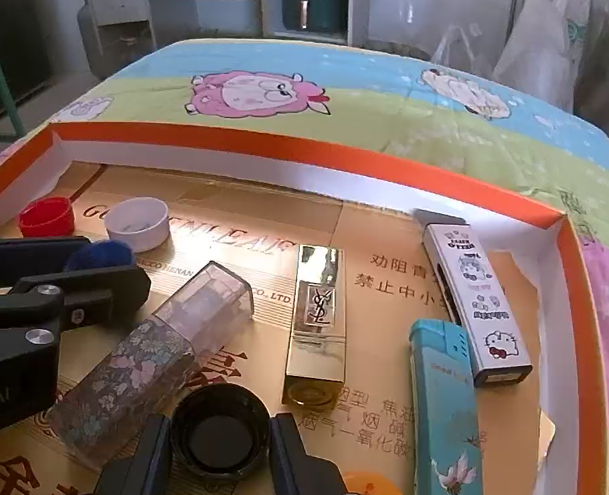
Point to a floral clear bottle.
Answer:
(151,357)

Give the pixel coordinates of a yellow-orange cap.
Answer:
(372, 494)

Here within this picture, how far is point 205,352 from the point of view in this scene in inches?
5.12

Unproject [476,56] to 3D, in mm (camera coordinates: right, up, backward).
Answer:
(511, 557, -1025)

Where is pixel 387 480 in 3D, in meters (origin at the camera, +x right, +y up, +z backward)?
(0.026, -0.063, -0.101)

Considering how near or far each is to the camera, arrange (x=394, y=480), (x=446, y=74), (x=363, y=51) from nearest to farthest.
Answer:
(x=394, y=480) < (x=446, y=74) < (x=363, y=51)

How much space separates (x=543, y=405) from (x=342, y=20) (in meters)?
1.561

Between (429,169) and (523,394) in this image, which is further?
(429,169)

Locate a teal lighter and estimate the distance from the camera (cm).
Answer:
(446, 424), 11.5 cm

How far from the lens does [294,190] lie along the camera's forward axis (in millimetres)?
213

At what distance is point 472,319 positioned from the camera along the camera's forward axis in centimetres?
14.6

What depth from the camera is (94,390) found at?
0.351ft

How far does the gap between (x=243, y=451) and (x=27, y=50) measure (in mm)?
2796

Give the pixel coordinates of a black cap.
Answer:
[221, 437]

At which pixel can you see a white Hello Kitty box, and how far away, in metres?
(479, 304), 0.152 metres

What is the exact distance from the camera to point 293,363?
0.383 feet

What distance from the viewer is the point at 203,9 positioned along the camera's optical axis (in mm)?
1675

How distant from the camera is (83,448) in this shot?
0.096m

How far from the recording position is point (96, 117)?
0.298 metres

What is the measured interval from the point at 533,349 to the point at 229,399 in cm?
12.3

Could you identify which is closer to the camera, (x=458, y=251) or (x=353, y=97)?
(x=458, y=251)

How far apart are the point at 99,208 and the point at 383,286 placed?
149mm

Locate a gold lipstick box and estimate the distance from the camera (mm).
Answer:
[318,324], 128 mm
